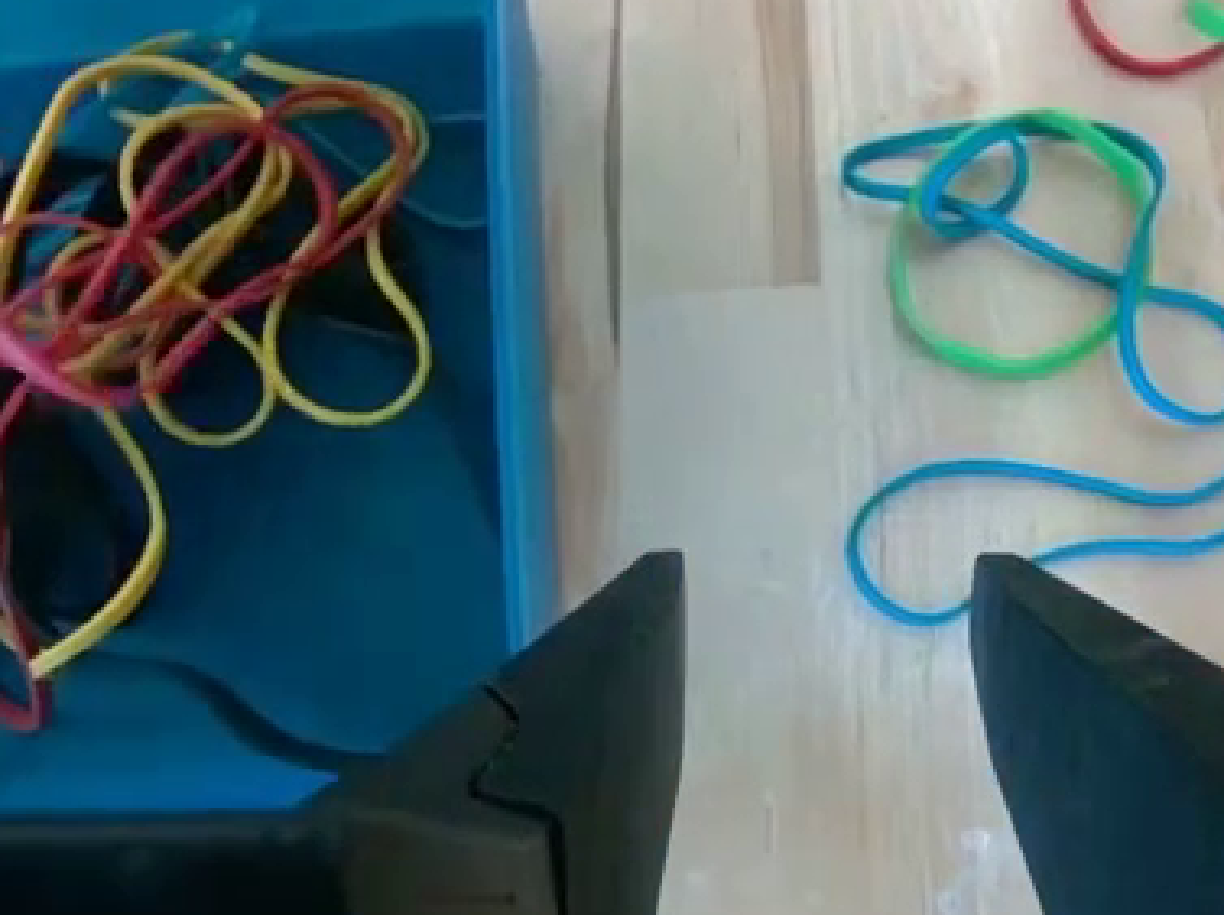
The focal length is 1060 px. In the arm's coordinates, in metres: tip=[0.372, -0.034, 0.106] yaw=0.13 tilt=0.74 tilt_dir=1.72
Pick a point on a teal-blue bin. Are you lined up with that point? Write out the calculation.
Teal-blue bin: at (355, 588)
Going straight down, the gripper lands at: (803, 709)
Offset right in the picture ≈ -0.088 m
Offset up in the picture ≈ 0.023 m
Picture right, in the arm's axes = (cos(yaw), sin(yaw)) = (cos(0.13), sin(0.13)) = (0.992, 0.130)
Picture up, in the arm's axes = (-sin(yaw), cos(yaw)) = (-0.130, 0.992)
Move = offset right · picture right + offset up · picture up = -0.088 · (0.992, 0.130) + 0.023 · (-0.130, 0.992) = (-0.090, 0.011) m
Goal = tip + move = (0.372, -0.034) + (-0.090, 0.011) = (0.282, -0.023) m
Distance to move = √((-0.090)² + 0.011²) = 0.091 m
Lined up (within 0.02 m)? 0.091 ≥ 0.02, so no
